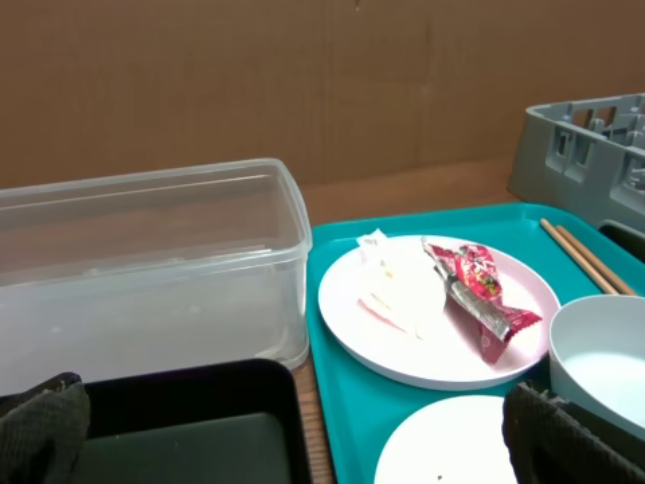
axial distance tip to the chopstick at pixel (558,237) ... 33.2 centimeters
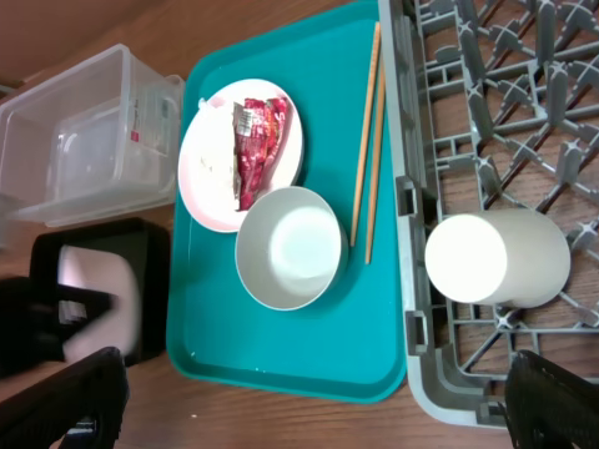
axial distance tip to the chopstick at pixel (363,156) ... 33.1 centimeters
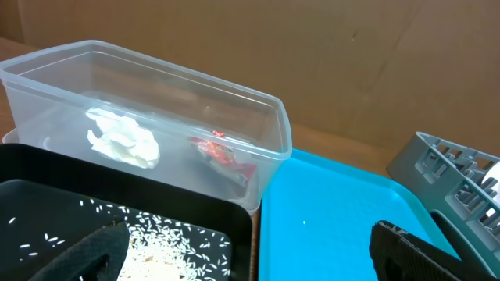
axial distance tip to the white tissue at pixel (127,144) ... 17.4 centimeters
